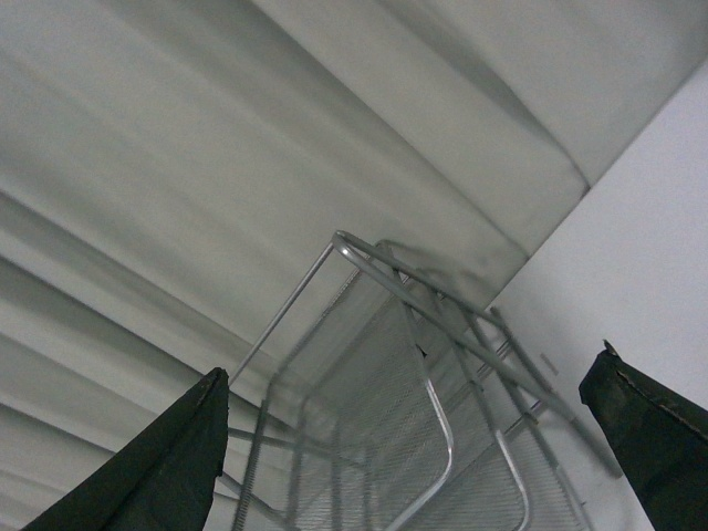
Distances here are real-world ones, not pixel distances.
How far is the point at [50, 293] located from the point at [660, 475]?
0.650 meters or so.
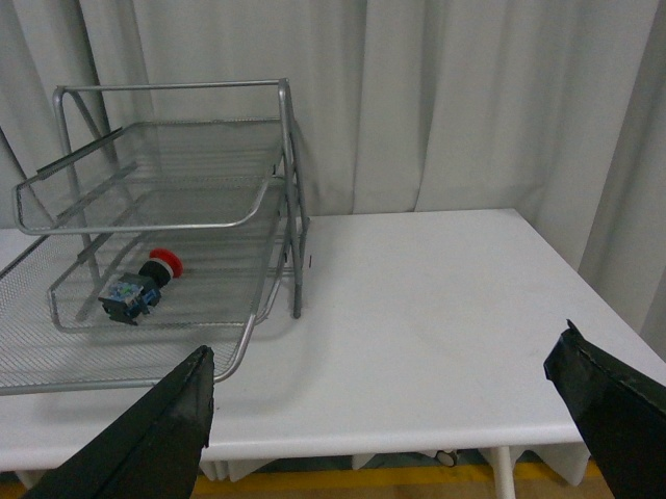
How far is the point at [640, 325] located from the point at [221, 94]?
0.821 meters or so.
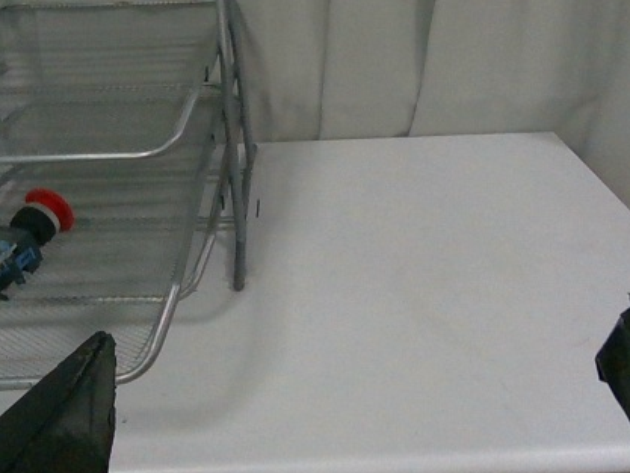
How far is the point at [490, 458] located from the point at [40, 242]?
0.327 meters or so.
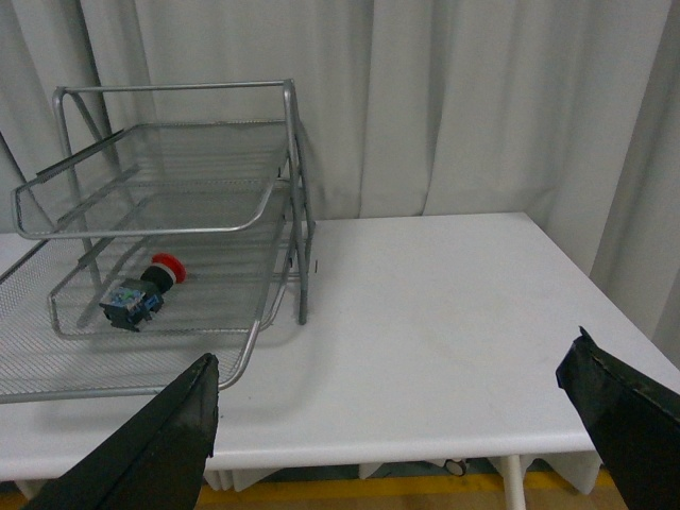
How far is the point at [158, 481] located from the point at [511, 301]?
0.542 meters or so.
